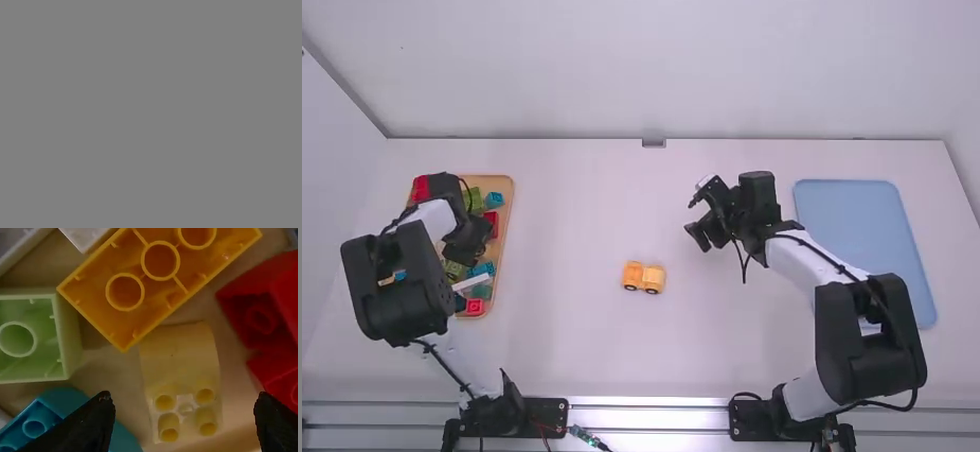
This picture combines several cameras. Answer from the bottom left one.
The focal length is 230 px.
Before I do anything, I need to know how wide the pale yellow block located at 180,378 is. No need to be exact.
About 3cm
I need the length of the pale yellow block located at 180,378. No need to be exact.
About 5cm
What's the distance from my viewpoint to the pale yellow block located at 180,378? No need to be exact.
About 10cm
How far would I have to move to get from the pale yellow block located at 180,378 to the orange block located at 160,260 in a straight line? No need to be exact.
About 5cm
